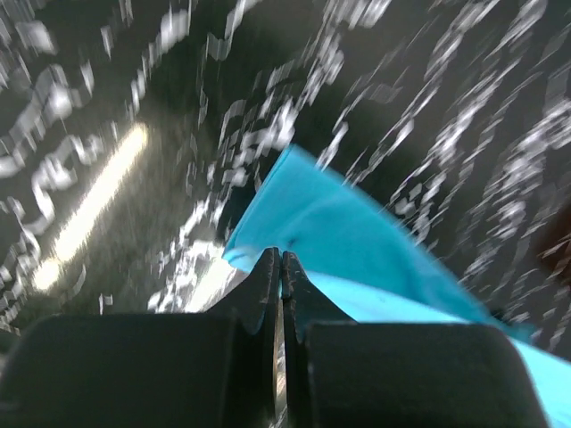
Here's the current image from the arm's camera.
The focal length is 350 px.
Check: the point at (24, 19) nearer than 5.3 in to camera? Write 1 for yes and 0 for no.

0

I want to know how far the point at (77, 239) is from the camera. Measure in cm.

~30.8 cm

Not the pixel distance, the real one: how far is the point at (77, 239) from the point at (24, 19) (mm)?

~180 mm

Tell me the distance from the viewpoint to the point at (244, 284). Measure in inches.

~4.1 in

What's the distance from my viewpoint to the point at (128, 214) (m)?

~0.315 m

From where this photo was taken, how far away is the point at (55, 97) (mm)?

~284 mm

